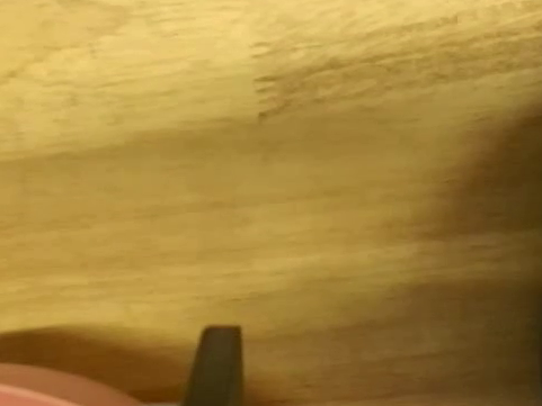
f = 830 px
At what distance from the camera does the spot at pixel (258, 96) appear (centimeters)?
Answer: 24.7 cm.
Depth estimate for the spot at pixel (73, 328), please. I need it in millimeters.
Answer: 259 mm.
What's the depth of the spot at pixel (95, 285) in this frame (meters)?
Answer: 0.257 m.
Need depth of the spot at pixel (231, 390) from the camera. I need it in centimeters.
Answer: 13.2 cm.
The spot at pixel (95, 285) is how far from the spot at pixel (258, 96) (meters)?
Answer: 0.077 m.
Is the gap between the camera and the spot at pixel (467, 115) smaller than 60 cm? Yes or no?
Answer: Yes.
